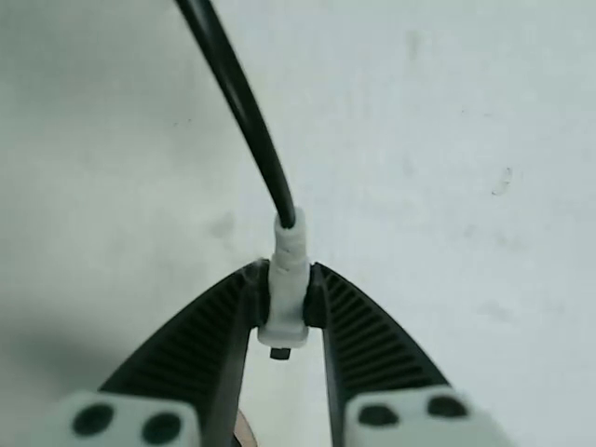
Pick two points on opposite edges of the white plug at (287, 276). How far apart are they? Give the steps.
True span ≈ 1.2 cm
Edge pixels: (268, 274), (308, 280)
Apparent span = √((308 - 268)² + (280 - 274)²) = 40 px
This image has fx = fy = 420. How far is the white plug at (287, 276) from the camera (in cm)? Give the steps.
Distance from the camera = focal length × true span / apparent span = 420 × 1.2 / 40 = 12.6 cm
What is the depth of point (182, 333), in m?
0.098
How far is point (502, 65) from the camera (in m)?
0.179
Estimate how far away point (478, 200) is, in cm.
20.0
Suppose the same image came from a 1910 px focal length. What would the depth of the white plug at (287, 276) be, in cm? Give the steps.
Distance from the camera = focal length × true span / apparent span = 1910 × 1.2 / 40 = 57.3 cm
